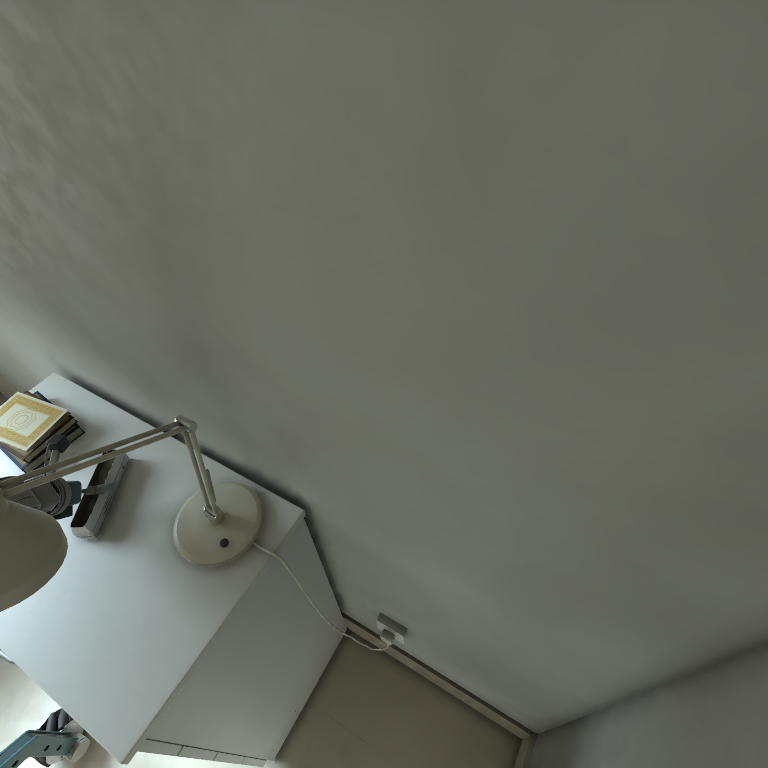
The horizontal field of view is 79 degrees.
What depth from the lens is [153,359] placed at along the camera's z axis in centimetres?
81.0

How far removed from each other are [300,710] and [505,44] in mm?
1767

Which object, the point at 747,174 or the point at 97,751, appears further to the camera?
the point at 97,751

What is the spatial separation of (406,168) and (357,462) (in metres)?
0.449

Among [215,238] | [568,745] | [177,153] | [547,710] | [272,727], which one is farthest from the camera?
[272,727]

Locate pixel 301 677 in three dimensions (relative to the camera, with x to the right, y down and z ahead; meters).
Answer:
(-0.241, 0.859, 1.356)

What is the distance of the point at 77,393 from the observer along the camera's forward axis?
1145 millimetres

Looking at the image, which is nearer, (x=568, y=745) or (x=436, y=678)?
(x=568, y=745)

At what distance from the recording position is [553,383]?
378mm

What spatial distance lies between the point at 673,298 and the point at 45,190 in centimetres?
70.6

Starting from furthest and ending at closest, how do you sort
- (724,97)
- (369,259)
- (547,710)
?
(547,710) → (369,259) → (724,97)

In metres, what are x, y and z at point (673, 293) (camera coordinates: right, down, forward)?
(0.175, -0.055, 0.280)

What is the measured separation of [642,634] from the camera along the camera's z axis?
0.594 metres

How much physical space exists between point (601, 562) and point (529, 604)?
231 mm

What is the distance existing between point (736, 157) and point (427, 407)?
325mm

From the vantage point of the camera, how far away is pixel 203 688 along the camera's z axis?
837 mm

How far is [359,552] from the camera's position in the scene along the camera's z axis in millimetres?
978

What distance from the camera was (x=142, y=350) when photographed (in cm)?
80.7

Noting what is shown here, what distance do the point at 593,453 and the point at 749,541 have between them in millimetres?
141

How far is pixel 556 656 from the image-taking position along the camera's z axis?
808mm

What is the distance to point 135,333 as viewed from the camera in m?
0.769

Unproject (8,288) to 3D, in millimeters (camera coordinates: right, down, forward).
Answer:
(-774, -197, 955)

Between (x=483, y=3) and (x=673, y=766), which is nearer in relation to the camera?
(x=483, y=3)
